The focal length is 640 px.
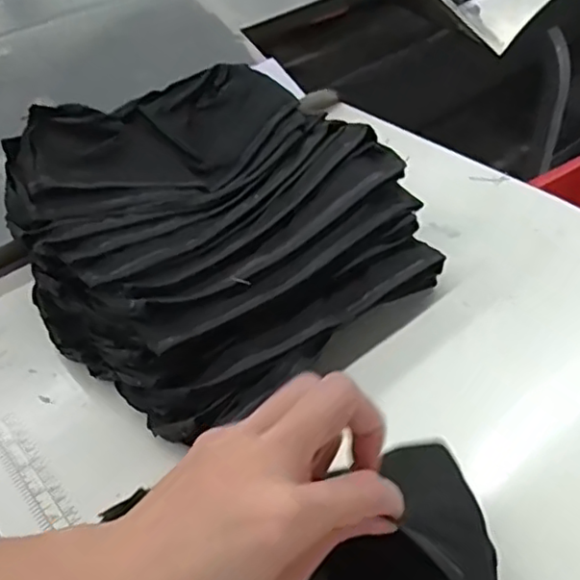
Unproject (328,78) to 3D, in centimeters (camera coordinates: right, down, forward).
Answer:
(12.4, -68.1, 206.6)

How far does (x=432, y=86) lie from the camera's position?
5.211 ft

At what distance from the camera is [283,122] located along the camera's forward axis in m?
0.52

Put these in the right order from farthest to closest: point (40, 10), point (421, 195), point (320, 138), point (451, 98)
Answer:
point (451, 98) → point (40, 10) → point (421, 195) → point (320, 138)

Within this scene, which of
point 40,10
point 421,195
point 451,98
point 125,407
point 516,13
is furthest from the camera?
point 451,98

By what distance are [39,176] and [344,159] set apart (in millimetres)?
234

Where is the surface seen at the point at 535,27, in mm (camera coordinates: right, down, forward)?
(552, -590, 1447)

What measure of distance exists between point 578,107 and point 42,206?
164.7 centimetres

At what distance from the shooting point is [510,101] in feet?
5.00

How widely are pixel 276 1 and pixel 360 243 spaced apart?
801 millimetres

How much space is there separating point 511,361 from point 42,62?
785 millimetres

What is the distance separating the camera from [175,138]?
23.31 inches

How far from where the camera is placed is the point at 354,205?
476 mm

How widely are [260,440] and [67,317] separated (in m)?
0.30

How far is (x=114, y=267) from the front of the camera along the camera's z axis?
1.462 ft

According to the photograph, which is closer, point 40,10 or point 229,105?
point 229,105

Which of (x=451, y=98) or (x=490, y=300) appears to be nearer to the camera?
(x=490, y=300)

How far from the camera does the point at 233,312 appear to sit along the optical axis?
42.4 centimetres

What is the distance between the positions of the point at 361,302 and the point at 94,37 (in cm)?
73.1

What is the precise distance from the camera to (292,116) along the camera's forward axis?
0.53 m

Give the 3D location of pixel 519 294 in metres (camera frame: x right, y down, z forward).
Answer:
(0.184, 0.004, 0.510)

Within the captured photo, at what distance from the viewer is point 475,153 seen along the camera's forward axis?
1560 mm

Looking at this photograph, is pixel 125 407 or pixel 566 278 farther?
pixel 566 278
